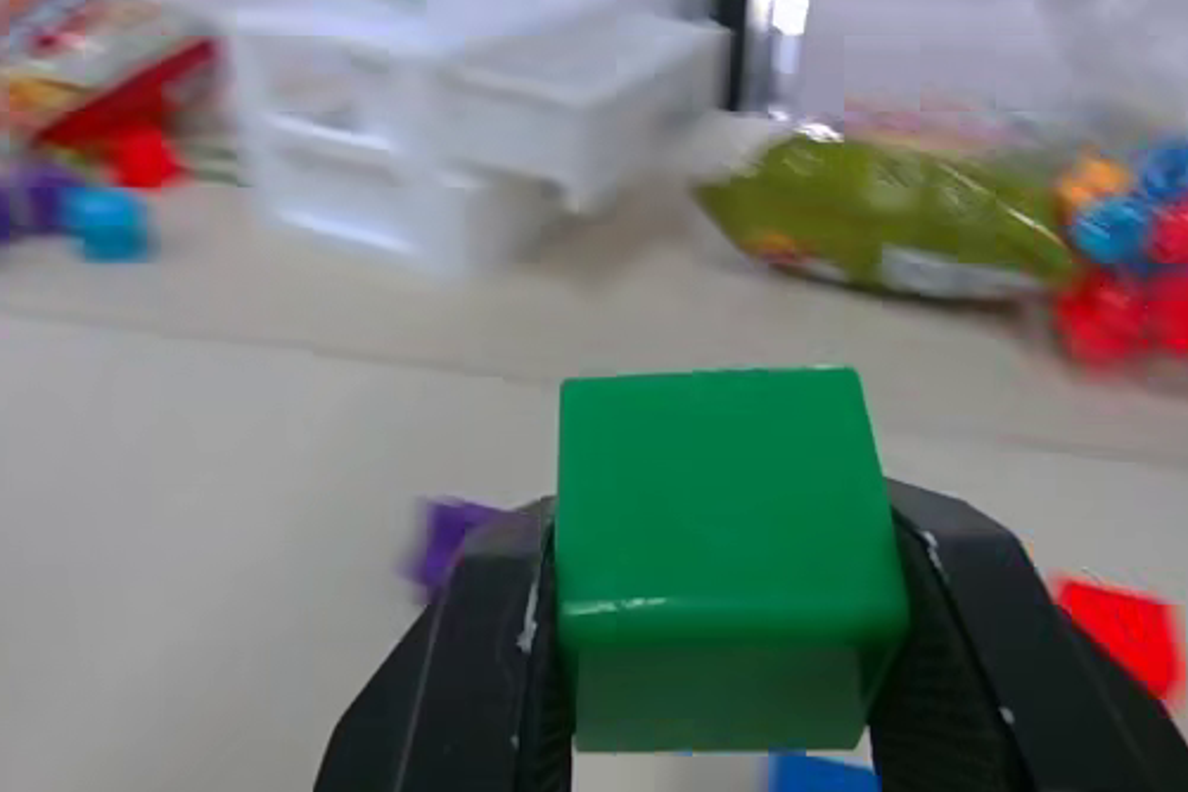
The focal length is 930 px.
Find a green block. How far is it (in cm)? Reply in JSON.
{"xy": [719, 548], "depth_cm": 7.9}
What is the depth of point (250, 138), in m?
0.47
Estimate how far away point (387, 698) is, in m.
0.07
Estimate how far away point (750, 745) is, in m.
0.09
